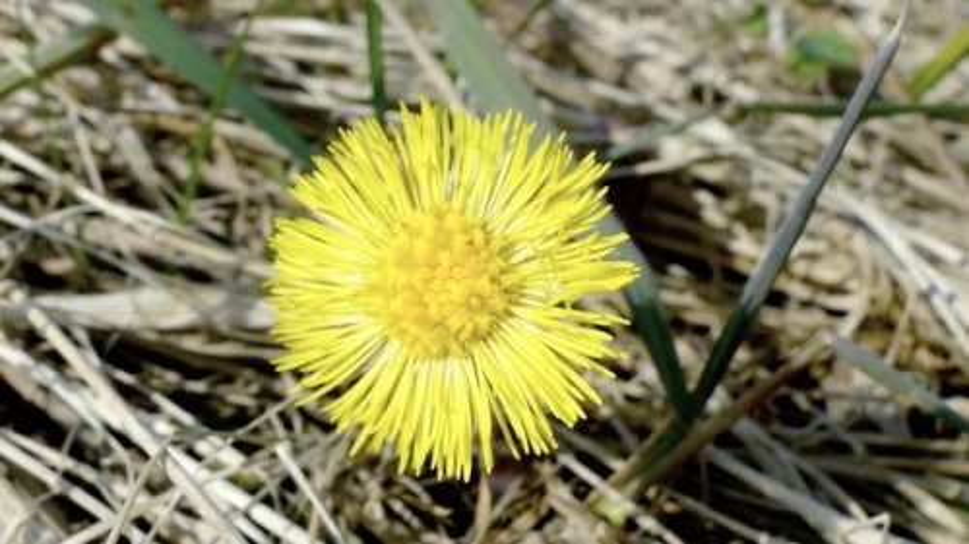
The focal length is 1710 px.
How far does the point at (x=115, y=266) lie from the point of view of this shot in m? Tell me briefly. Relative to the camera, the point at (x=115, y=266) sits at a depth of 0.168 m.
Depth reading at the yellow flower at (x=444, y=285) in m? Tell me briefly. The camera is separated from the yellow flower at (x=444, y=285) by 0.129 m.
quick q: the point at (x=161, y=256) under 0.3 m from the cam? Yes
